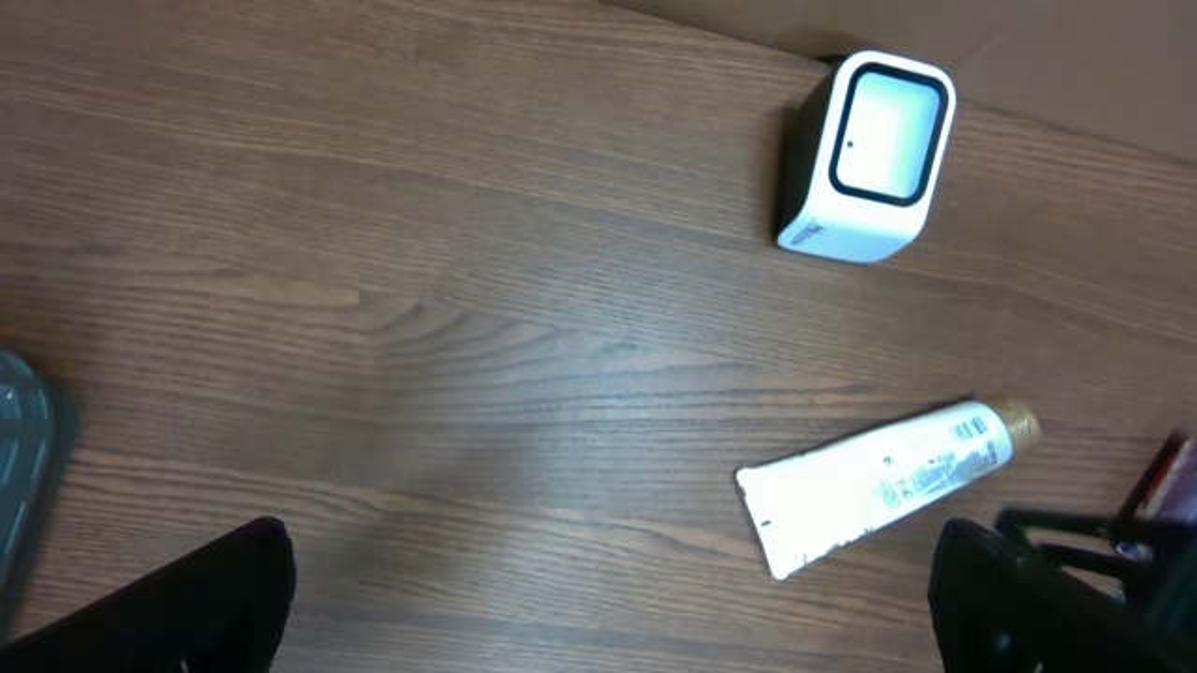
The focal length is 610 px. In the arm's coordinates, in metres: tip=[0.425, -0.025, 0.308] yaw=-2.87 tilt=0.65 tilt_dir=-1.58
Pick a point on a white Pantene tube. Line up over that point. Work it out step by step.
White Pantene tube: pixel (829, 494)
Spot straight below the gripper: (500, 463)
Gap right in the image: about 0.231 m
Gap up in the image: about -0.021 m
Image right, in the arm's axes = (cos(yaw), sin(yaw)) = (cos(-2.87), sin(-2.87)) = (-0.963, -0.268)
Image up, in the arm's axes = (-sin(yaw), cos(yaw)) = (0.268, -0.963)
Move = gap right * image right + gap up * image up = 0.231 * (-0.963, -0.268) + (-0.021) * (0.268, -0.963) = (-0.228, -0.042) m
Goal = tip + move = (0.425, -0.025) + (-0.228, -0.042) = (0.197, -0.067) m
Length of the move = sqrt((-0.228)^2 + (-0.042)^2) = 0.232 m
Lined up before moving (within 0.02 m)? 0.232 >= 0.02, so no
